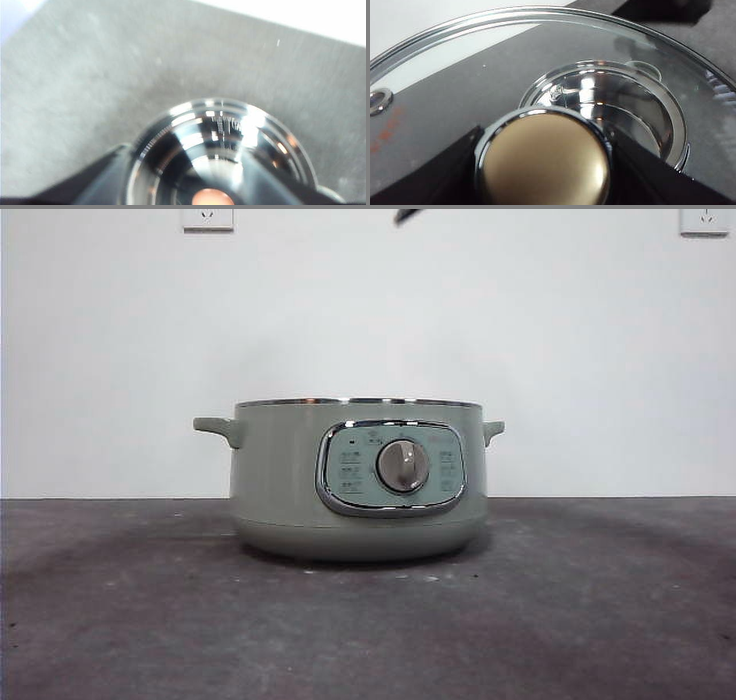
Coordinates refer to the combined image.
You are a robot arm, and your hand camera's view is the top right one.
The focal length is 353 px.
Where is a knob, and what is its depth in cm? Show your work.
Pixel: (545, 174)
Opposite edges: (474, 178), (614, 178)
Size in the image = 614 − 474 = 140 px
Real size ≈ 3.8 cm
Depth = focal length × real size / size in the image = 353 × 3.8 / 140 = 9.6 cm
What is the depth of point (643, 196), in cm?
9.0
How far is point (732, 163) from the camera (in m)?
0.170
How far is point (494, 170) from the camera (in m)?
0.097
